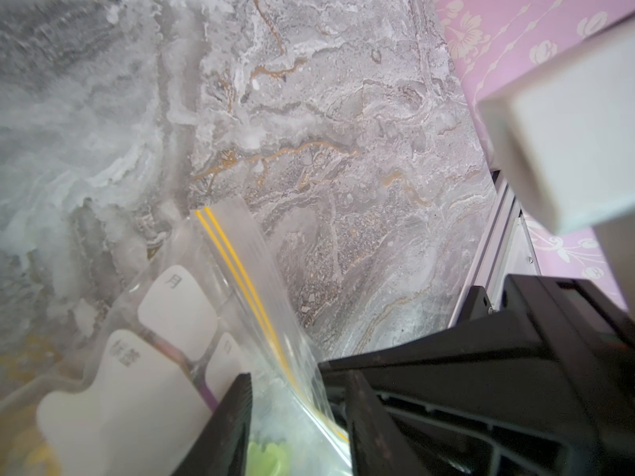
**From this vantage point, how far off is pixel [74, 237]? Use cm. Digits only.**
8.8

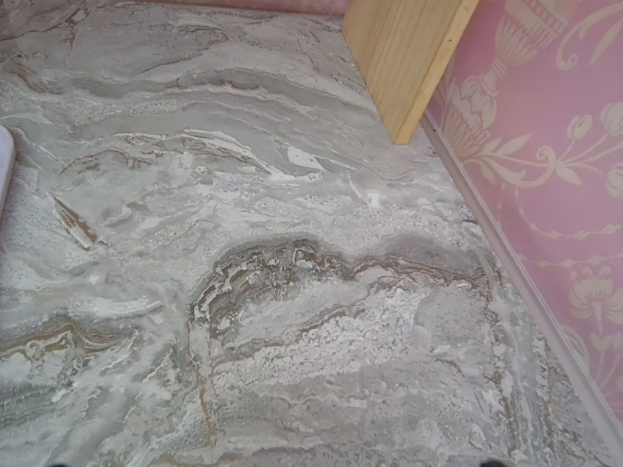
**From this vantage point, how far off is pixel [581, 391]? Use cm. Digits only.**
29.1

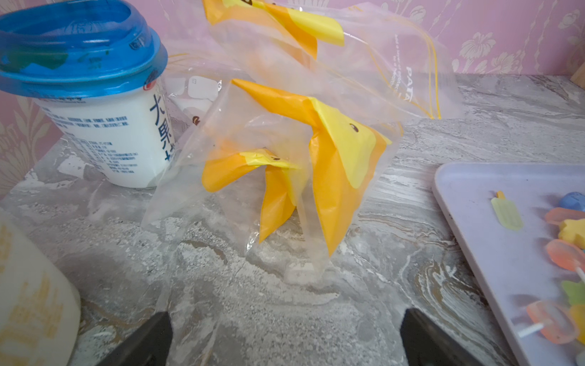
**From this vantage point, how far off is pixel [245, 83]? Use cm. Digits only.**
11.6

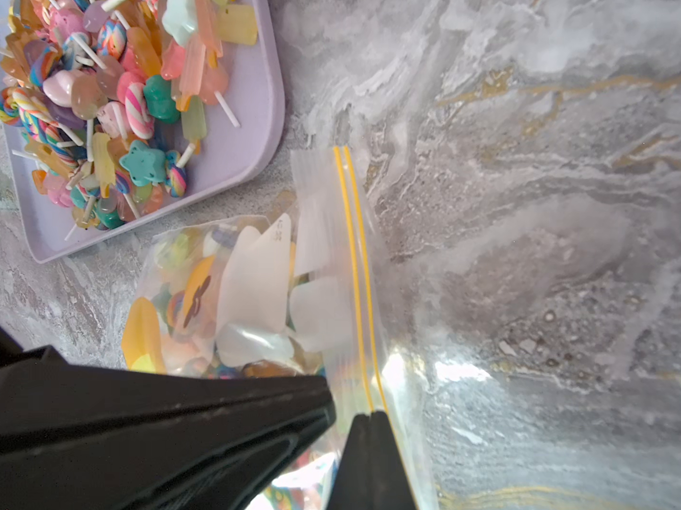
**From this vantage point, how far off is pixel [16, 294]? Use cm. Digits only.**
47.6

